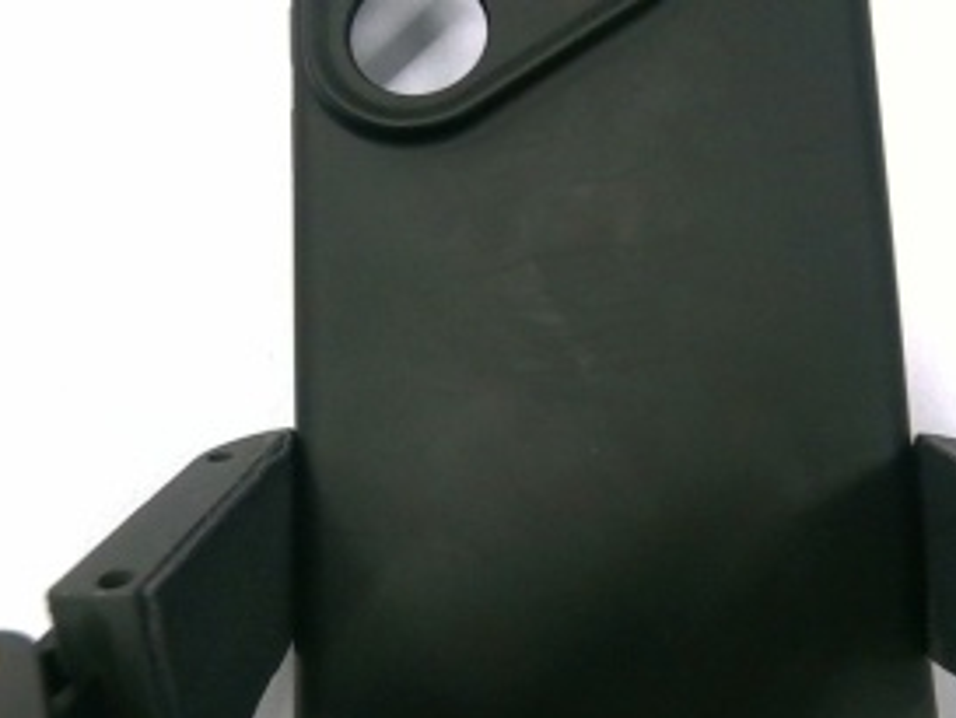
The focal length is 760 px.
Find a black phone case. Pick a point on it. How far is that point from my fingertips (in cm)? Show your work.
Where the fingertips would meet: at (604, 471), depth ≈ 11.4 cm
Black phone case: at (614, 590), depth ≈ 8.3 cm
Ahead = object depth - fingertip depth = 8.3 - 11.4 = -3.1 cm
Right of the fingertips ≈ -0.1 cm
Down from the fingertips ≈ 1.1 cm
Total distance = sqrt(ahead^2 + right^2 + down^2) = sqrt((-3.1)^2 + (-0.1)^2 + 1.1^2) = 3.3 cm
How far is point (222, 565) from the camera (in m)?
0.07
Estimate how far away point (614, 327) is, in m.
0.09
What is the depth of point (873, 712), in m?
0.09
